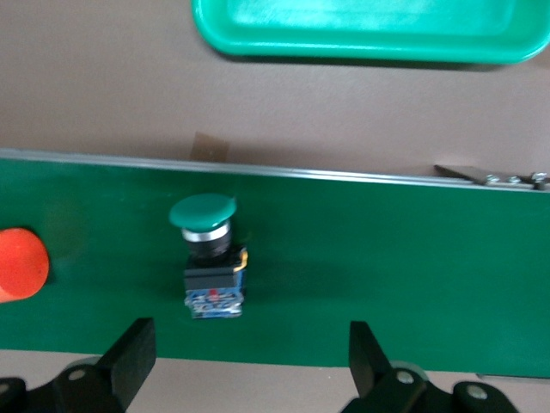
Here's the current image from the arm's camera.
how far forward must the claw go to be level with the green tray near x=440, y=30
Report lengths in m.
The axial distance from the jaws to the green tray near x=440, y=30 is 0.104 metres.

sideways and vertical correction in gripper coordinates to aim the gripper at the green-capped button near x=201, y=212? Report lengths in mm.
To center the green-capped button near x=201, y=212 on the tool axis, the gripper moves 34 millimetres to the left and 52 millimetres up.

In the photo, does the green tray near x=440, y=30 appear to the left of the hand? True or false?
False

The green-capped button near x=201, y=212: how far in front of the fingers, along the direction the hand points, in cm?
The forward offset of the green-capped button near x=201, y=212 from the gripper's fingertips along the tool axis is 4.3 centimetres.

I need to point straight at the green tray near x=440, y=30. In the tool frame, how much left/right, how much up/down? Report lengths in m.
The in-plane displacement from the gripper axis to the green tray near x=440, y=30 amounts to 0.134 metres to the right and 0.182 metres up.

